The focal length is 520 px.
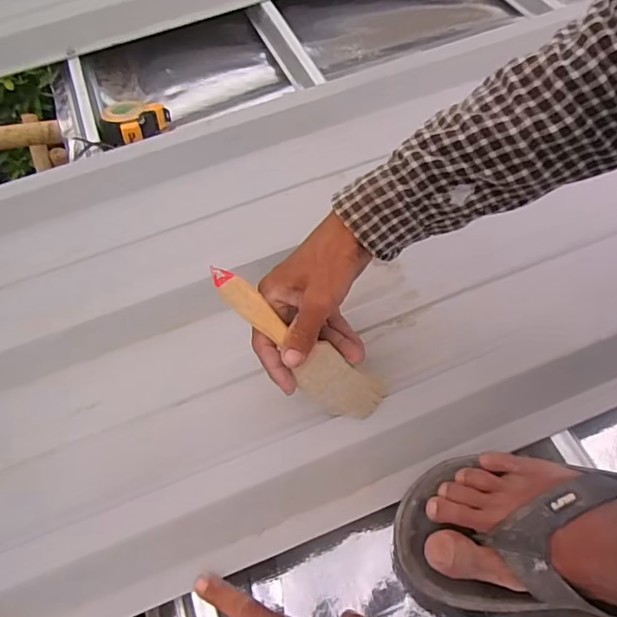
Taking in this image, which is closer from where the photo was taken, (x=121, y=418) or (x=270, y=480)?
(x=270, y=480)

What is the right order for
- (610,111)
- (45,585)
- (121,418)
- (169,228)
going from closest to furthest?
(610,111), (45,585), (121,418), (169,228)

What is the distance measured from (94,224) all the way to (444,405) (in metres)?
0.451

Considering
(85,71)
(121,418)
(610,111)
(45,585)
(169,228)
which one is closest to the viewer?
(610,111)

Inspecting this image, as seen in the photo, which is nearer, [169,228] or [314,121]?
[169,228]

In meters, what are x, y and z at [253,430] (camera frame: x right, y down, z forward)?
(-0.049, 0.108, 0.459)

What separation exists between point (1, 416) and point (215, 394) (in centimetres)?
20.8

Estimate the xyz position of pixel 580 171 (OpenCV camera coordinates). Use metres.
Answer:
(0.189, -0.096, 0.361)

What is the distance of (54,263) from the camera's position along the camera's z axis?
596 millimetres

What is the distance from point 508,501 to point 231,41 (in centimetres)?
83.6

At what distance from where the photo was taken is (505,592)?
38.6 cm

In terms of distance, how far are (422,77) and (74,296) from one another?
51.7 centimetres

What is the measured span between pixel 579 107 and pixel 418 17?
2.250 ft

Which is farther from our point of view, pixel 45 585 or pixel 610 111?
pixel 45 585

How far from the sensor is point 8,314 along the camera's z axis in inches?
21.45

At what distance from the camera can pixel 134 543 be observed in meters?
0.415

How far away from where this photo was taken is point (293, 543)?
431 mm

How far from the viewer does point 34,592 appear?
1.343ft

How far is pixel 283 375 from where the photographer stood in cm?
42.2

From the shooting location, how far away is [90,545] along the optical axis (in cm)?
41.3

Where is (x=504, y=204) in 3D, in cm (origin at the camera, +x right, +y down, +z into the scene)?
(14.6, -7.7, 38.6)

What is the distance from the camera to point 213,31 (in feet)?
2.903

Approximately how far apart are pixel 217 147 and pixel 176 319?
0.247 m
